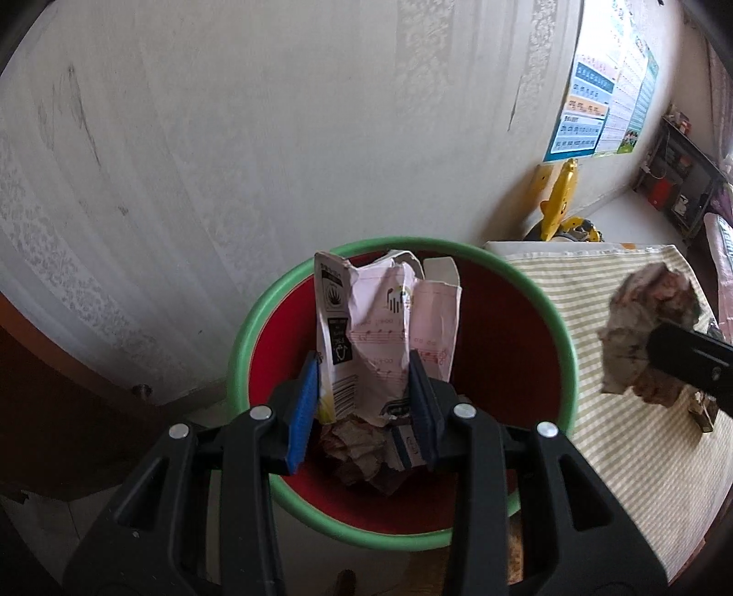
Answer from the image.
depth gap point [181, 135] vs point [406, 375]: 3.6 inches
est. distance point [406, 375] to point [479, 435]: 1.8 inches
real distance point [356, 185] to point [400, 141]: 3.3 inches
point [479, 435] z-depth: 2.6 inches
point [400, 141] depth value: 13.3 inches
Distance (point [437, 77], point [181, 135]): 12.1 inches
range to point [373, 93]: 10.5 inches
